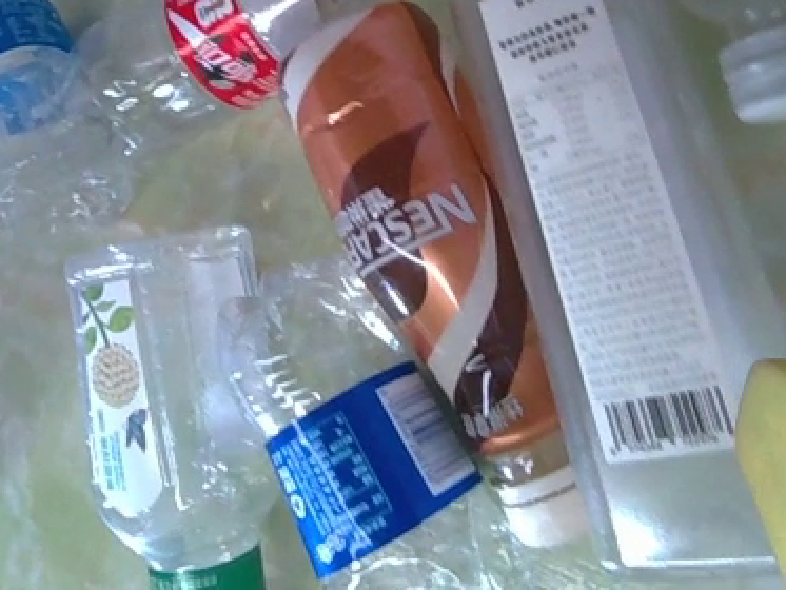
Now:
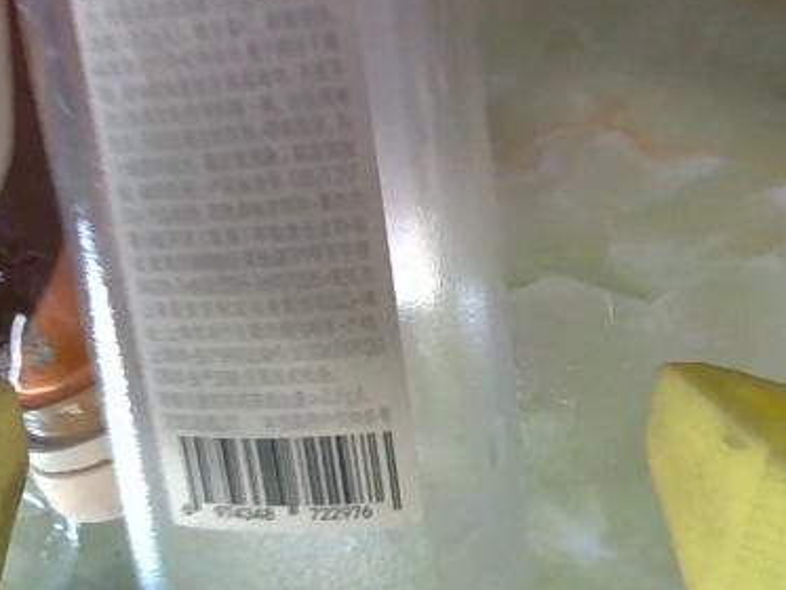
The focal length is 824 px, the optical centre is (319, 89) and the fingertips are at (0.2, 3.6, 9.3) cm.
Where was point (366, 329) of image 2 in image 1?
[693, 328]
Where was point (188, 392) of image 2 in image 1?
[605, 377]
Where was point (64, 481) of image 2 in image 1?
[518, 510]
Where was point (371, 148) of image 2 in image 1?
[680, 233]
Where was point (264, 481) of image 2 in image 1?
[653, 424]
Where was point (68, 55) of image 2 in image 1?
[531, 213]
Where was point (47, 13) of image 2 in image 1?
[521, 197]
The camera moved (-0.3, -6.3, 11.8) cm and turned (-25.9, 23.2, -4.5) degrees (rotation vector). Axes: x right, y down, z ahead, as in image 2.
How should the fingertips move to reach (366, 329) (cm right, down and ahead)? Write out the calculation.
Same point in image 1: (693, 328)
Lens distortion: small
Without the rotation = (693, 328) rotated by (25.9, -23.2, 4.5) degrees = (324, -48)
Disparity in y = -48 - 329 = -377 px
Pixels from centre = -48 - 89 = -137 px
Depth = (focal length * move down - pixels from centre * move ahead) / disparity = (824 * (-6.3) - (-137) * 11.8) / (-377) = (-5191.2 - (-1616.6)) / (-377) = -3574.6 / (-377) = 9.5 cm
Right of the camera = (x - centre x) * depth / focal length = (366 - 319) * 9.5 / 824 = 0.5 cm
Down from the camera = (y - centre y) * depth / focal length = (329 - 89) * 9.5 / 824 = 2.8 cm
Offset = (right, down, depth) - fingertips = (0.5, 2.8, 9.5) - (0.2, 3.6, 9.3) = (0.3, -0.8, 0.2) cm
Between the fingers? maybe
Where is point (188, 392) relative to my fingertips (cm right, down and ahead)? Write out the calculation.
Same point in image 1: (605, 377)
Lens distortion: small
Without the rotation = (605, 377) rotated by (25.9, -23.2, 4.5) degrees = (243, -9)
Disparity in y = -9 - 392 = -401 px
Pixels from centre = -9 - 89 = -98 px
Depth = (focal length * move down - pixels from centre * move ahead) / disparity = (824 * (-6.3) - (-98) * 11.8) / (-401) = (-5191.2 - (-1156.4)) / (-401) = -4034.8 / (-401) = 10.1 cm
Right of the camera = (x - centre x) * depth / focal length = (188 - 319) * 10.1 / 824 = -1.6 cm
Down from the camera = (y - centre y) * depth / focal length = (392 - 89) * 10.1 / 824 = 3.7 cm
Offset = (right, down, depth) - fingertips = (-1.6, 3.7, 10.1) - (0.2, 3.6, 9.3) = (-1.8, 0.1, 0.8) cm
Between the fingers? maybe
